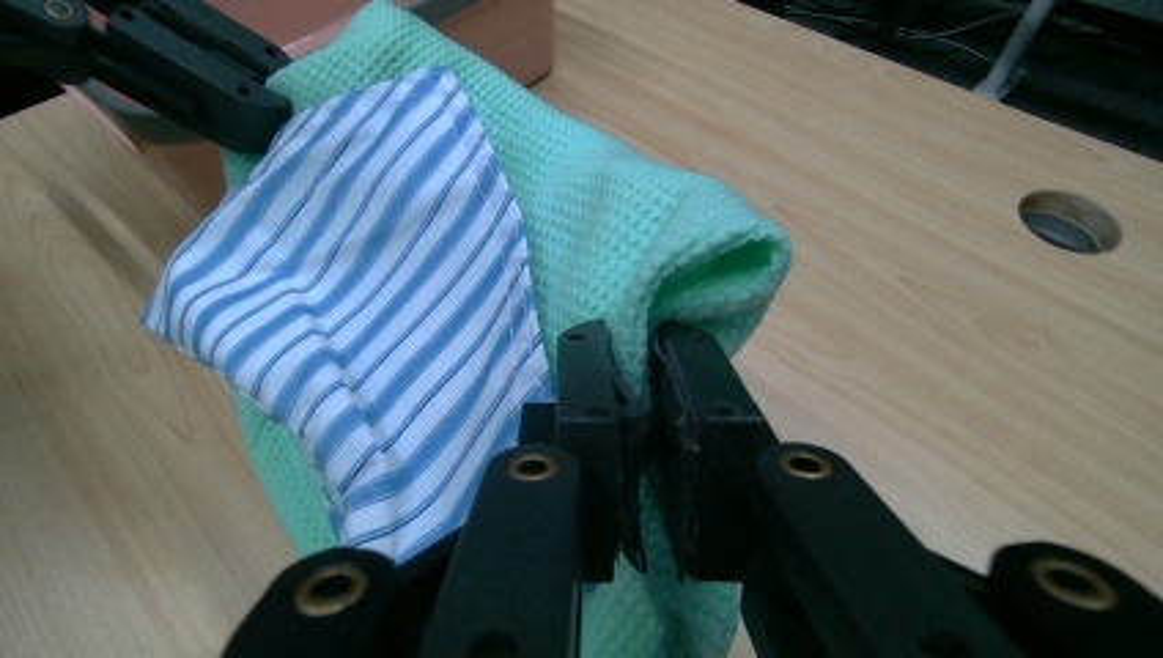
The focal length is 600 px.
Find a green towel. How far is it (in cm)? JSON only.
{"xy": [656, 250], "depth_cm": 10.3}
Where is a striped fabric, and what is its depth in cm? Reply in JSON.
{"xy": [344, 294], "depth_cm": 14.9}
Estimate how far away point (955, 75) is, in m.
1.55
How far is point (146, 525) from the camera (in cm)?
23.5
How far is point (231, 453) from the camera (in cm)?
25.2
